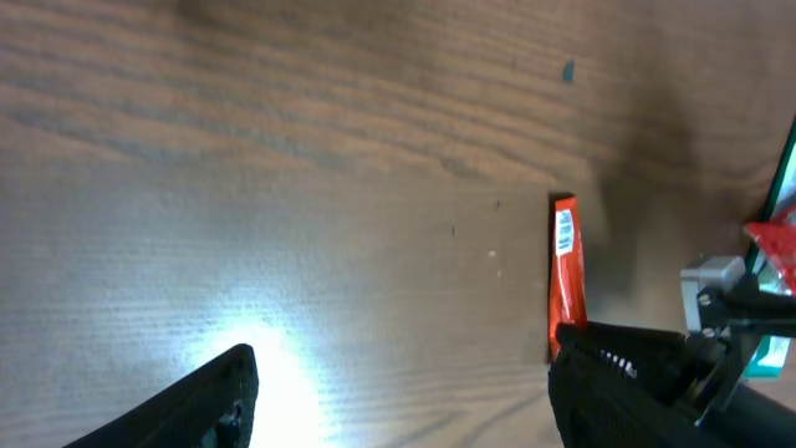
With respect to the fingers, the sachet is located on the right.
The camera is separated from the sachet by 12 inches.
